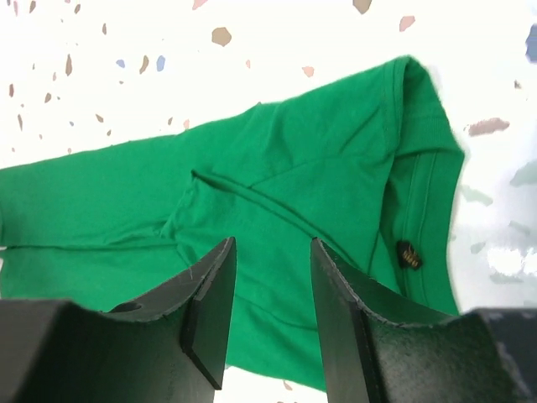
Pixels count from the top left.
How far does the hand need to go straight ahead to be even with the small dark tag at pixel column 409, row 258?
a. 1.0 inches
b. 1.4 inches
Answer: a
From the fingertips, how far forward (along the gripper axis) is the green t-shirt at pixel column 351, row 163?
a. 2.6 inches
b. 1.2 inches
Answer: a
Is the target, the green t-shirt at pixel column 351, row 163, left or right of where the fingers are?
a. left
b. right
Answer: b
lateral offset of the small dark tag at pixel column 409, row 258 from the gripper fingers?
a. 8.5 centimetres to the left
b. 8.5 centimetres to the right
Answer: b
